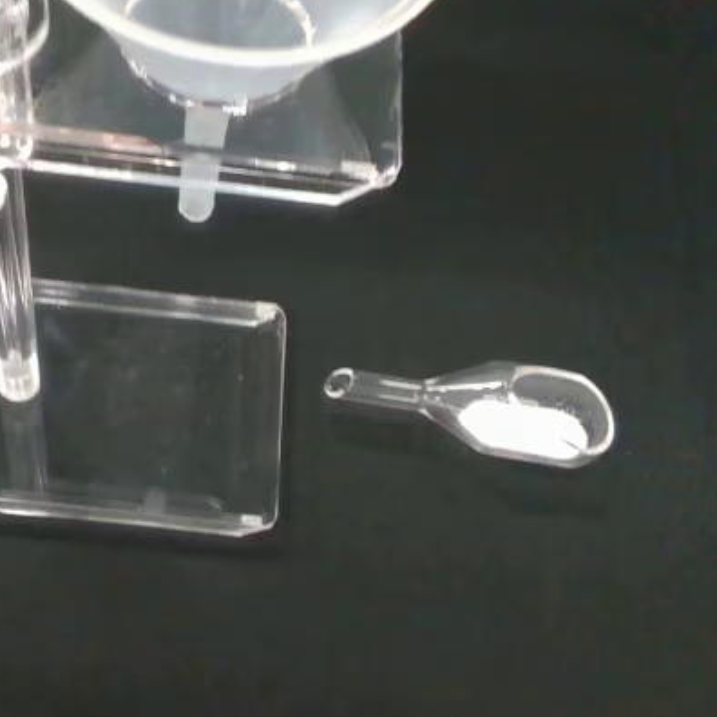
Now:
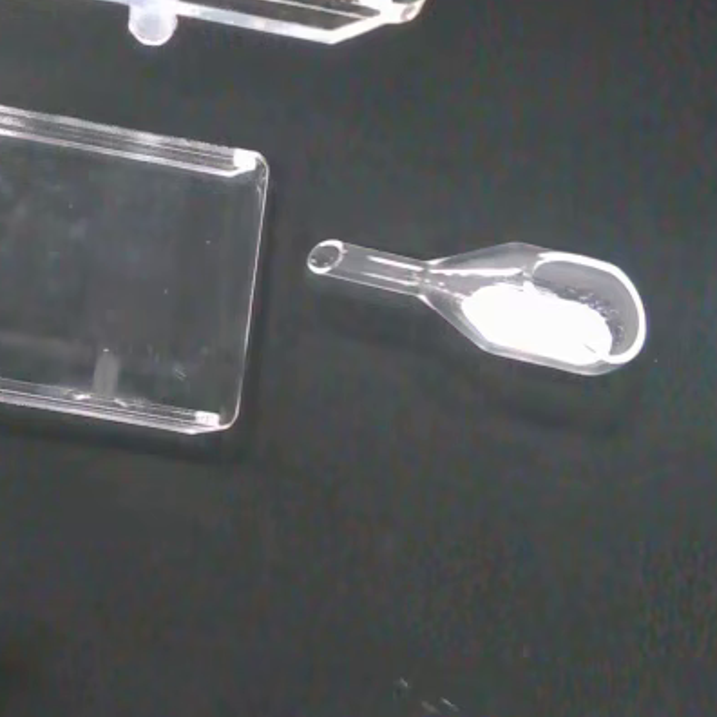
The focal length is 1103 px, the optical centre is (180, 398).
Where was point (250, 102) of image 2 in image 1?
[264, 265]
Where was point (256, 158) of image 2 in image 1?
[274, 309]
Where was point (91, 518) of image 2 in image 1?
[159, 611]
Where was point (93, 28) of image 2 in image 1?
[131, 216]
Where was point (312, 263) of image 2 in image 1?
[328, 389]
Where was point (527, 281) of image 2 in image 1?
[510, 392]
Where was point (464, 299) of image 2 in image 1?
[459, 411]
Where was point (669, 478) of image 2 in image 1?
[651, 550]
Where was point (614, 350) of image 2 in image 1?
[590, 444]
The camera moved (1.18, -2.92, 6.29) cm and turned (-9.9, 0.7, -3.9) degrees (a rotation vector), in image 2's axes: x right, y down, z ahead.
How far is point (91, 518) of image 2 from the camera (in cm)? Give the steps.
Same point in image 1: (159, 611)
Lens distortion: small
Corrected for the turn = (159, 611) rotated by (9.9, -0.7, 3.9) degrees = (138, 416)
Shift in y = 416 - 518 = -102 px
Pixels from centre = 416 - 398 = 18 px
Depth = (focal length · move down - pixels from centre · move ahead) / shift = (1103 · (-2.92) - 18 · 6.29) / (-102) = (-3220.76 - 113.22) / (-102) = -3333.98 / (-102) = 32.7 cm
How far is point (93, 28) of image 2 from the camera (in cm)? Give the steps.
Same point in image 1: (131, 216)
Lens distortion: small
Corrected for the turn = (131, 216) rotated by (9.9, -0.7, 3.9) degrees = (135, 9)
Shift in x = 135 - 93 = 42 px
Pixels from centre = 135 - 180 = -45 px
Depth = (focal length · move right - pixels from centre · move ahead) / shift = (1103 · 1.18 - (-45) · 6.29) / 42 = (1301.54 - (-283.05)) / 42 = 1584.59 / 42 = 37.7 cm
